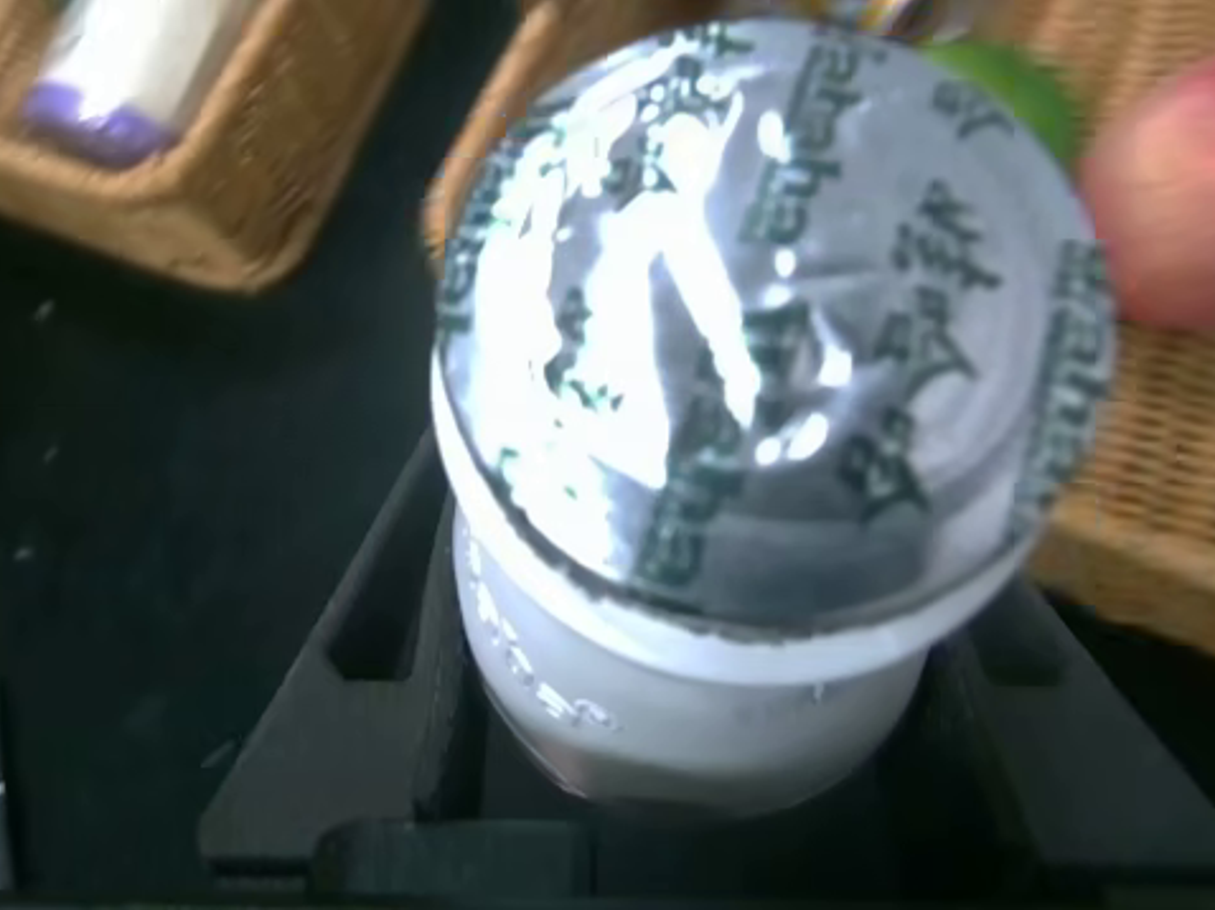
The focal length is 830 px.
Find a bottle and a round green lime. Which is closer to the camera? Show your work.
Bottle: at (773, 354), depth ≈ 5.8 cm
Round green lime: at (995, 67), depth ≈ 21.6 cm
Depths: 5.8 < 21.6
Closer: bottle
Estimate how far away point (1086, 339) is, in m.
0.07
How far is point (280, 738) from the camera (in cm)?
8.2
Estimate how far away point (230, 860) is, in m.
0.07
